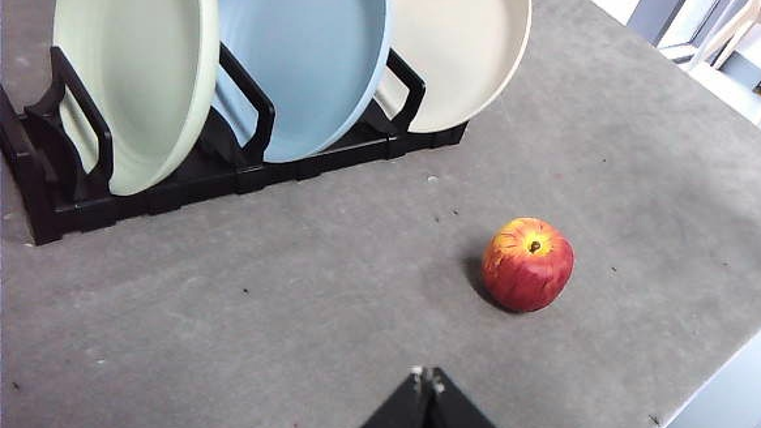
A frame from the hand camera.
Question: which direction should the robot hand go, and how much, to face the green plate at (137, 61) straight on
Use a full sentence.
Answer: Move the gripper 20.8 cm to the left and 6.1 cm up.

Question: Does the end effector need a leftward or rightward shift to align with the rack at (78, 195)? Tell me briefly.
Answer: Left, I think.

Question: distance left right from fingers to the apple? Tell me briefly.
Answer: About 7.9 cm to the right.

